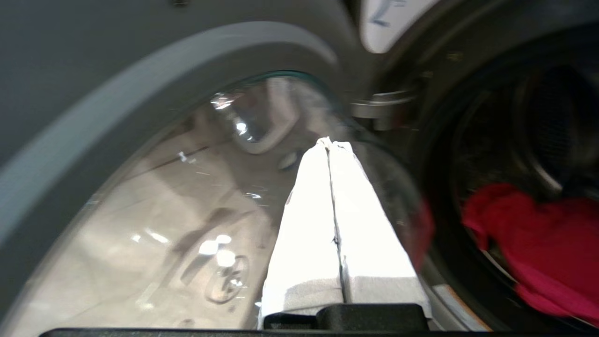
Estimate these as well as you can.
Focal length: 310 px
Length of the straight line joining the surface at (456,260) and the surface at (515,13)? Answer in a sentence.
A string stretched from the surface at (456,260) to the surface at (515,13) would measure 366 millimeters.
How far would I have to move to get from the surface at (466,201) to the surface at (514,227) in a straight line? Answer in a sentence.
The segment joining the surface at (466,201) and the surface at (514,227) has a length of 79 millimeters.
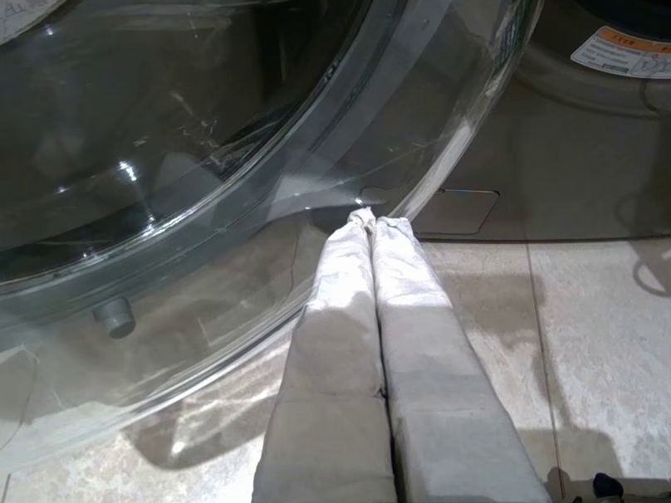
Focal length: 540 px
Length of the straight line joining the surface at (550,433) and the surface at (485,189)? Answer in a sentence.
A string stretched from the surface at (550,433) to the surface at (485,189) would measure 317 millimeters.
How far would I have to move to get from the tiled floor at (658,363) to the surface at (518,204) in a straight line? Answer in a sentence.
The segment joining the tiled floor at (658,363) and the surface at (518,204) has a length of 292 millimeters.
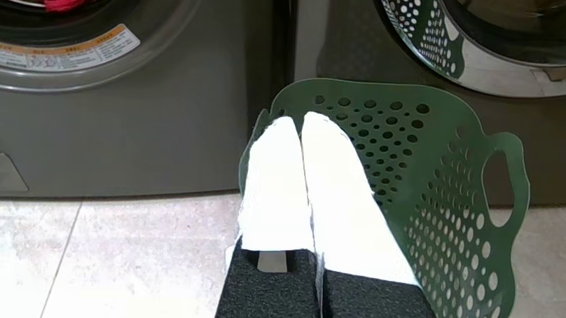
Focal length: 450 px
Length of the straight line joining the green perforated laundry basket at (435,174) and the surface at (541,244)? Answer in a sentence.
A string stretched from the green perforated laundry basket at (435,174) to the surface at (541,244) would measure 305 millimeters.
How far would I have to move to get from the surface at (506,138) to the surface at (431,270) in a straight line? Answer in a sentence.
The segment joining the surface at (506,138) and the surface at (431,270) has a length of 247 millimeters.
